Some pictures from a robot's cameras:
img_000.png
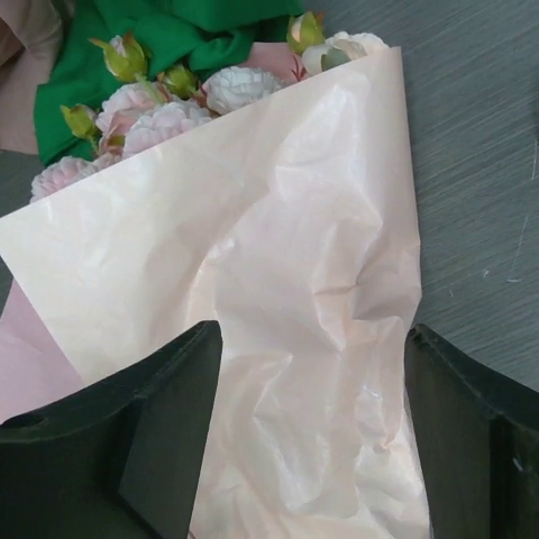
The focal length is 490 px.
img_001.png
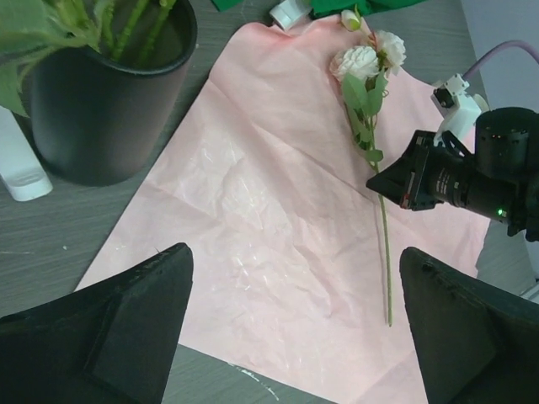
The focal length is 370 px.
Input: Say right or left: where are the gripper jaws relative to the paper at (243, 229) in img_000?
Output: right
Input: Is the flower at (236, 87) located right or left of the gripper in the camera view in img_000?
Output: left
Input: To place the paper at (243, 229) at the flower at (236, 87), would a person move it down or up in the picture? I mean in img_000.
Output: up
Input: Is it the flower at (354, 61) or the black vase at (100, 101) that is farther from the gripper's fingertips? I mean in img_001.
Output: flower
